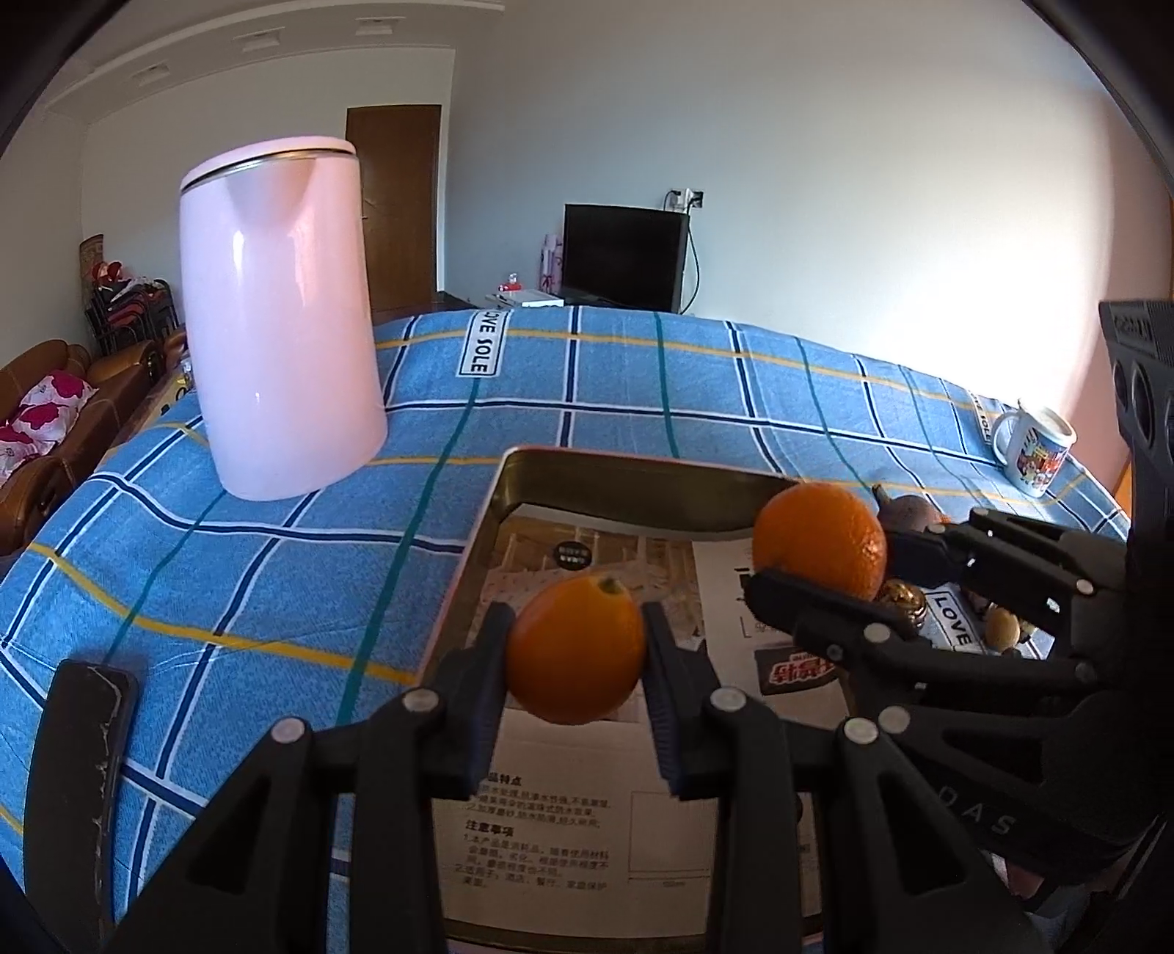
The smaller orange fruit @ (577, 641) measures 3.1 centimetres across.
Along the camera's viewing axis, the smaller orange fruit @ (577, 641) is 9.1 centimetres out.
